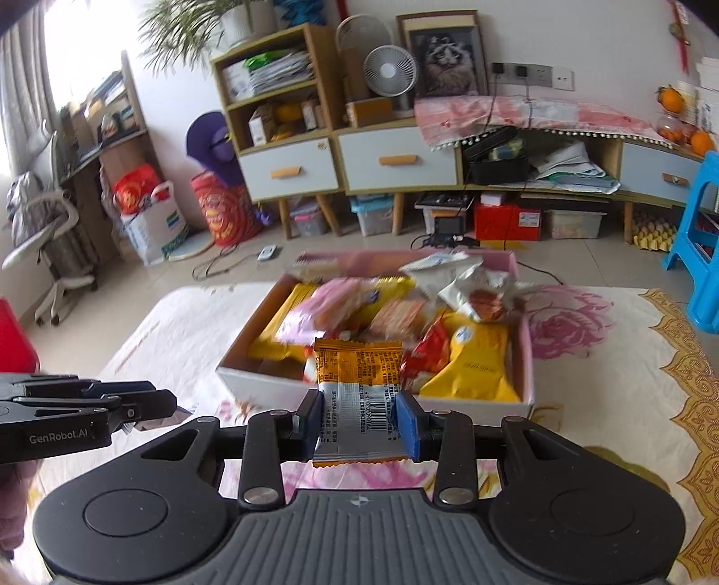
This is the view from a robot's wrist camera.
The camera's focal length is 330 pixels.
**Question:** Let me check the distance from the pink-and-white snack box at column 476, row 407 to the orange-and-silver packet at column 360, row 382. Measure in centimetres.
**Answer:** 9.7 centimetres

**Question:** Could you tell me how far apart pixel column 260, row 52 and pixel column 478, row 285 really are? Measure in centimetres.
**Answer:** 117.0 centimetres

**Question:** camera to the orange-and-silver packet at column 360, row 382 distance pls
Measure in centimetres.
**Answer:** 14.7 centimetres

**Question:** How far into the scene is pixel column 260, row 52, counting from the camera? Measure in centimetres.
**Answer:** 85.2 centimetres

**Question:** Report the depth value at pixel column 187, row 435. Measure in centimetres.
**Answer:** 7.9 centimetres

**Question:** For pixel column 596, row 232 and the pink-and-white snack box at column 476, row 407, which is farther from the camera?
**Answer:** pixel column 596, row 232

